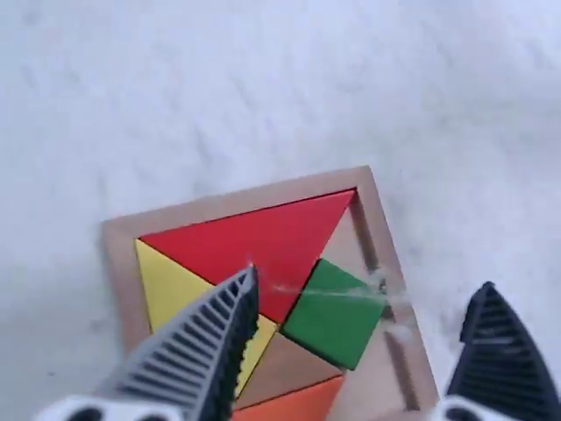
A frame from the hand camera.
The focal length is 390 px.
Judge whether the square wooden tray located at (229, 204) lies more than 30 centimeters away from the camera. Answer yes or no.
No.
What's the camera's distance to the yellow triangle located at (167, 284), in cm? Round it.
15 centimeters.
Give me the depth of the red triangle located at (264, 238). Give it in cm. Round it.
16 centimeters.
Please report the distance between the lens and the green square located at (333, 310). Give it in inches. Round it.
6 inches.
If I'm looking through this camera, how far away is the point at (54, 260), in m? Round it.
0.16 meters.
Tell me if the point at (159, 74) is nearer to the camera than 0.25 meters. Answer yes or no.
Yes.
